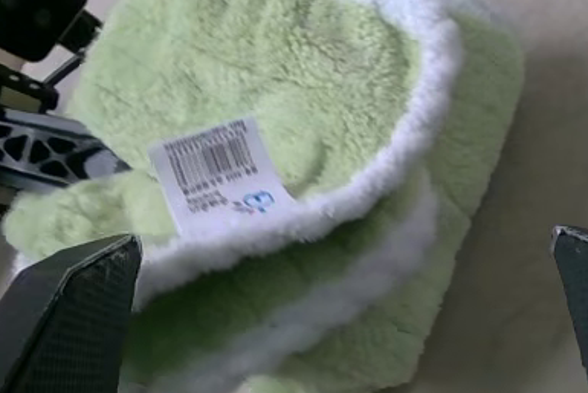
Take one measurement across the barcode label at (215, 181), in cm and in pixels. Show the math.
Real size ≈ 2.6 cm
Endpoints: (167, 199), (272, 162)
Size in the image = √((272 − 167)² + (199 − 162)²) = 111 px
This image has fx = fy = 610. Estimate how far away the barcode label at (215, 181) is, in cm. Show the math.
Distance = focal length × real size ÷ size in the image = 610 × 2.6 ÷ 111 = 14.3 cm
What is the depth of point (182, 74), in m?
0.169
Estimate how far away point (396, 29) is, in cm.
14.1
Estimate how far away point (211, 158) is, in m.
0.146
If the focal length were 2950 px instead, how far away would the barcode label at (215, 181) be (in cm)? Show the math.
Distance = focal length × real size ÷ size in the image = 2950 × 2.6 ÷ 111 = 69.1 cm
